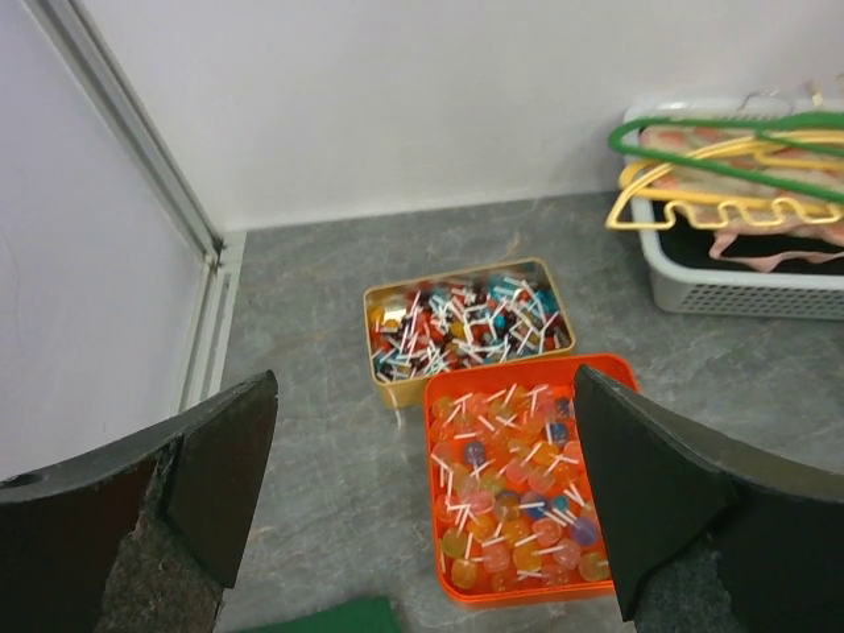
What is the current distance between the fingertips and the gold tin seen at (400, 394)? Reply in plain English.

The gold tin sits 34.4 cm from the gripper's fingertips.

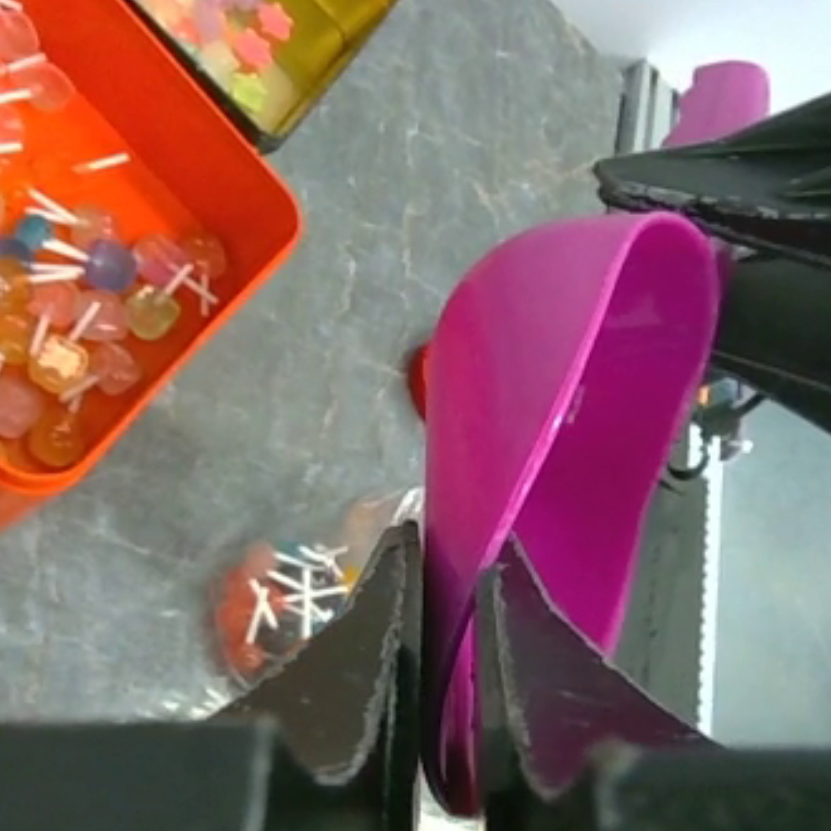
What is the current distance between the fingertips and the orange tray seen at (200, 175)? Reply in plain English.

The orange tray seen at (200, 175) sits 33.3 cm from the gripper's fingertips.

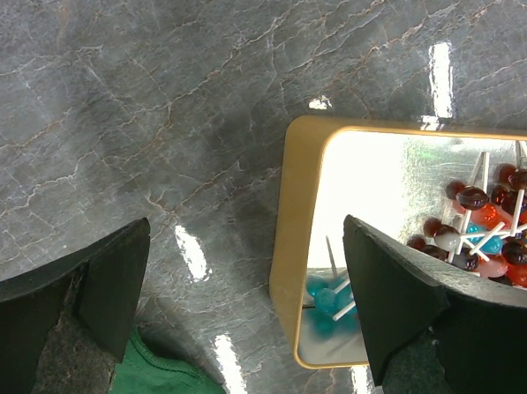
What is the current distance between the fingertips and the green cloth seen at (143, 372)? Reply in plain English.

The green cloth sits 9.2 cm from the gripper's fingertips.

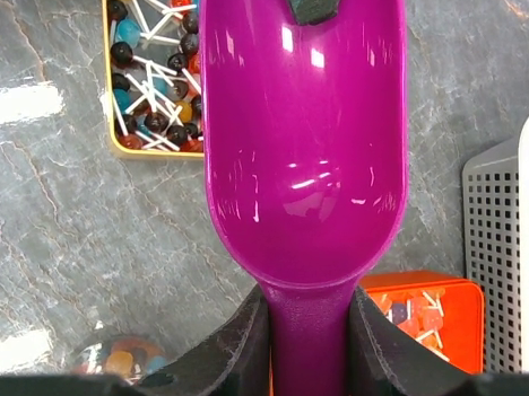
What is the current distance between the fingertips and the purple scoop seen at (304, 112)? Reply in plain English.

The purple scoop sits 6.0 cm from the gripper's fingertips.

